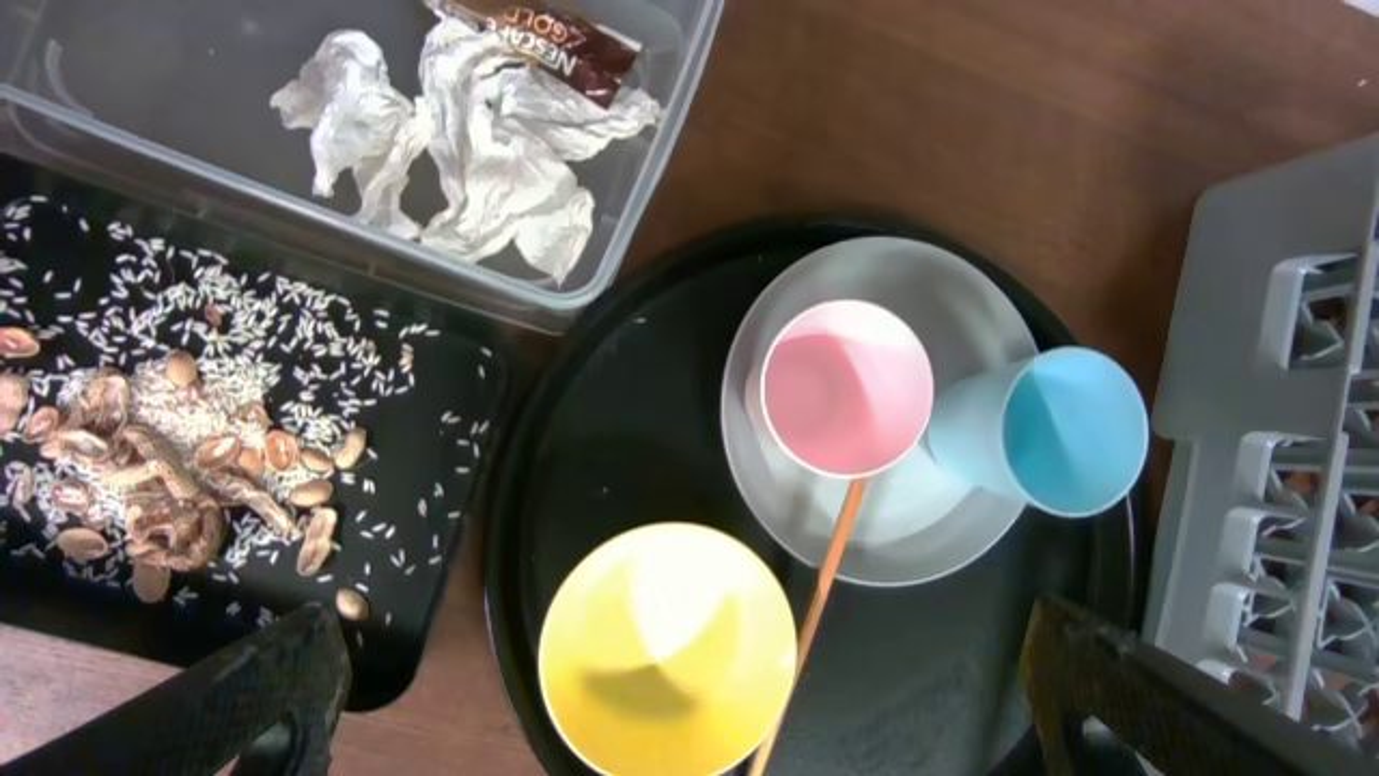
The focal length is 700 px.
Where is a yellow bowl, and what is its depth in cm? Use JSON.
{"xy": [669, 632], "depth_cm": 36.3}
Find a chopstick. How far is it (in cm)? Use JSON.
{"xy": [834, 548], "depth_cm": 35.7}
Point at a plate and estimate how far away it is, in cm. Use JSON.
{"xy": [931, 520], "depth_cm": 39.1}
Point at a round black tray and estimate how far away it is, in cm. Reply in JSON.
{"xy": [908, 708], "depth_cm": 38.6}
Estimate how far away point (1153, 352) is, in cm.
43.0
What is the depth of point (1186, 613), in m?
0.370
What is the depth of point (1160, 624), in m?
0.382
